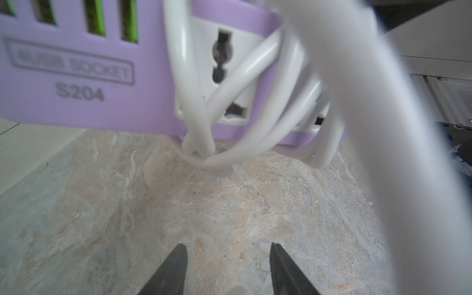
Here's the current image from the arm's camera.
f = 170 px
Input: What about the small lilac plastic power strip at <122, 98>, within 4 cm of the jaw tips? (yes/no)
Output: no
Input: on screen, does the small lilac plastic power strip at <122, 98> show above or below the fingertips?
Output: above
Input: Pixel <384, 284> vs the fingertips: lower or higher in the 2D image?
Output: lower
